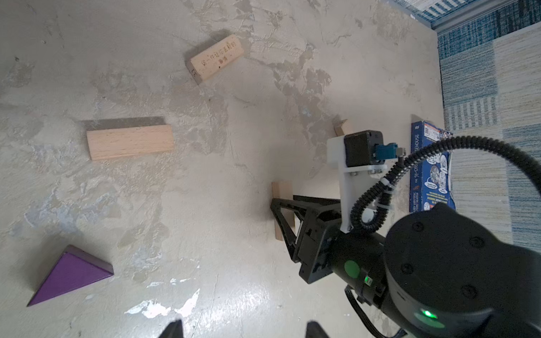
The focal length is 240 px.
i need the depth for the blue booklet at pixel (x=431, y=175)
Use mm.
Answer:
582 mm
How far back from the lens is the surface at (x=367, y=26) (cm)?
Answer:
51.0 cm
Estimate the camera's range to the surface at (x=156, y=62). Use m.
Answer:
0.249 m
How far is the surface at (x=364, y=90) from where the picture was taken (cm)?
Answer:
48.9 cm
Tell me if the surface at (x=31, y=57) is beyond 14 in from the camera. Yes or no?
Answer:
no
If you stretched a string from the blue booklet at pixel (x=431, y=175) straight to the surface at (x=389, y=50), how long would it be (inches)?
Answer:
10.9 in
